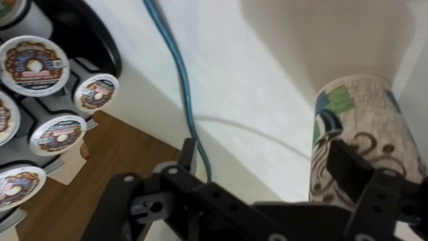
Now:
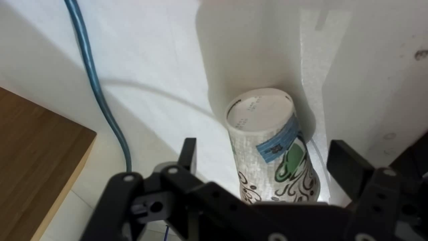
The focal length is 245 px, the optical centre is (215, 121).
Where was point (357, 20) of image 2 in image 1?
[422, 76]
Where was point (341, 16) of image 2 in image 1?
[405, 73]
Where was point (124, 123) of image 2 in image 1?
[208, 147]
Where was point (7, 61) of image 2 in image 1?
[128, 103]
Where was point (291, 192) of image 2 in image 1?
hidden
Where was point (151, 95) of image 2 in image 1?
[233, 128]
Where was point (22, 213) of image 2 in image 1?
hidden
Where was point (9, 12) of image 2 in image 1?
[136, 74]
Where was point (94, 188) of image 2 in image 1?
hidden
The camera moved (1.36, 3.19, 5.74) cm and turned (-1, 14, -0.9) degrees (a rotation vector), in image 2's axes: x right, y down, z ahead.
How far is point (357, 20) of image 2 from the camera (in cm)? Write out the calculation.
Match in image 1: (422, 76)
Lens distortion: small
Corrected for the turn = (422, 76) rotated by (1, -14, 0.9) degrees = (337, 81)
Disparity in y = 81 - 20 = 61 px
Pixels from centre = 81 - 121 = -40 px
Depth = (focal length · move down - pixels from centre · move ahead) / disparity = (245 · 3.19 - (-40) · 5.74) / 61 = (781.55 - (-229.6)) / 61 = 1011.15 / 61 = 16.6 cm
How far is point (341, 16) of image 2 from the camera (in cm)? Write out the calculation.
Match in image 1: (405, 73)
Lens distortion: small
Corrected for the turn = (405, 73) rotated by (1, -14, 0.9) degrees = (324, 78)
Disparity in y = 78 - 16 = 62 px
Pixels from centre = 78 - 121 = -43 px
Depth = (focal length · move down - pixels from centre · move ahead) / disparity = (245 · 3.19 - (-43) · 5.74) / 62 = (781.55 - (-246.82)) / 62 = 1028.37 / 62 = 16.6 cm
